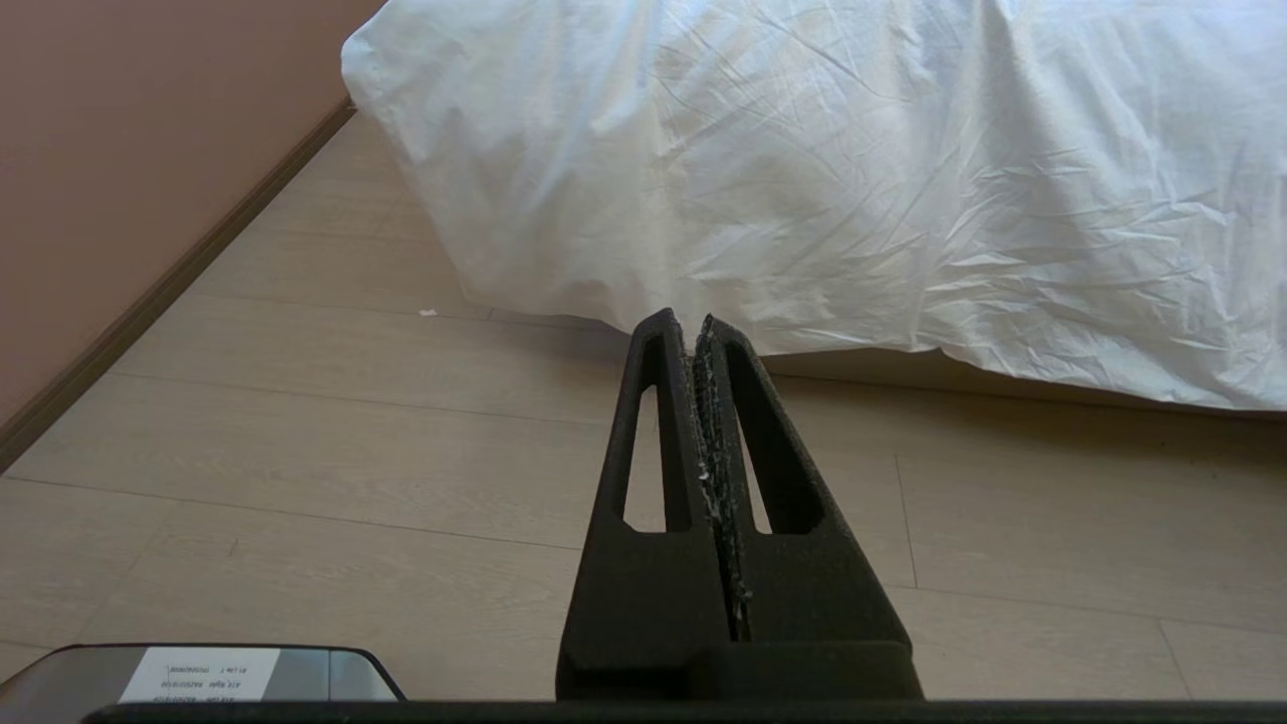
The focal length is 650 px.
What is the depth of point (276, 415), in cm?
95.5
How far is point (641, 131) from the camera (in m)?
0.642
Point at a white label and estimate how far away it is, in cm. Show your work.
Pixel: (181, 675)
Endpoints: (134, 674), (270, 674)
Size in pixels = 270 - 134 = 136 px
True size ≈ 9.7 cm
Depth = focal length · true size / size in pixels = 650 · 9.7 / 136 = 46.4 cm
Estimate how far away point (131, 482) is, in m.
0.870
